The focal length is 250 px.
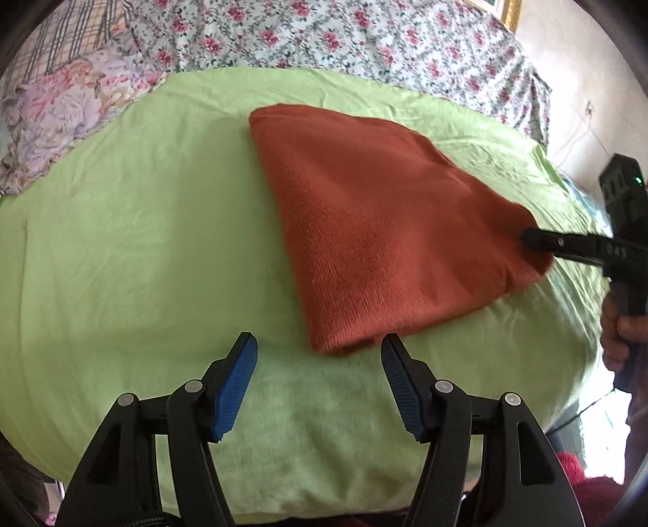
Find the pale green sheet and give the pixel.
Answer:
(134, 243)

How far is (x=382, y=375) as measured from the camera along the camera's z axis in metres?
0.12

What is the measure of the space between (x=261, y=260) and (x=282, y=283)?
2.3 centimetres

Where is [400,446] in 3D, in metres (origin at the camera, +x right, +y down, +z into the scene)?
(0.043, 0.092, 0.104)

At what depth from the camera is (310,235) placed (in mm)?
145

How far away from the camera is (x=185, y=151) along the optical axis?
0.25m

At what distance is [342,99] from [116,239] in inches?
17.99

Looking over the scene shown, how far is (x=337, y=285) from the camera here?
123 mm

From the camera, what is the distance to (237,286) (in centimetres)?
14.6

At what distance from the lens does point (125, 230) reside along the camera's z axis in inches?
6.22

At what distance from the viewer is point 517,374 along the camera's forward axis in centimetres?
13.5

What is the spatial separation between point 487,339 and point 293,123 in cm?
27.0

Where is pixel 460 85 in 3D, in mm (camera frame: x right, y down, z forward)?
(406, -537, 478)

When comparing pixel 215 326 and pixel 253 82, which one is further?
pixel 253 82

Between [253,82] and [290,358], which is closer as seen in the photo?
[290,358]

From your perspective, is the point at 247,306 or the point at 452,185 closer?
the point at 247,306

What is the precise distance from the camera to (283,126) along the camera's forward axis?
0.23 m

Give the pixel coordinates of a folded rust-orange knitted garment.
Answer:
(380, 226)

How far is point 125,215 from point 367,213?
0.20 m
